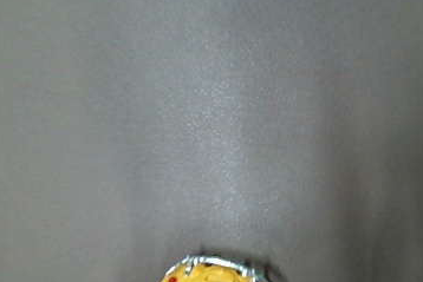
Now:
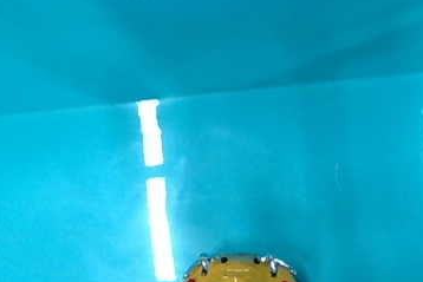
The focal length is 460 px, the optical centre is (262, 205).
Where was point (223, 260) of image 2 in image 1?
moved
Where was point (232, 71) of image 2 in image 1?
out of view
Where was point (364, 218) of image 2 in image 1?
out of view
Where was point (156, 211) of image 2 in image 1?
out of view
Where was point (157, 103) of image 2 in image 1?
out of view
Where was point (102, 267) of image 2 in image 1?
out of view
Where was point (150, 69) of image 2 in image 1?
out of view
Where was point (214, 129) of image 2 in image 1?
out of view
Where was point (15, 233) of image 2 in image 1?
out of view
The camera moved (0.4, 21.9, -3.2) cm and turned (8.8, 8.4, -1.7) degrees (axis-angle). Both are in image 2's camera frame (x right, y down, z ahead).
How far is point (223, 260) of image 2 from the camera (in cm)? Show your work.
In image 1: it moved, so can't triangulate
Depth ≈ 16.2 cm
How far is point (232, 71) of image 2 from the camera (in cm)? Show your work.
In image 1: out of view, so can't triangulate
Depth ≈ 16.9 cm
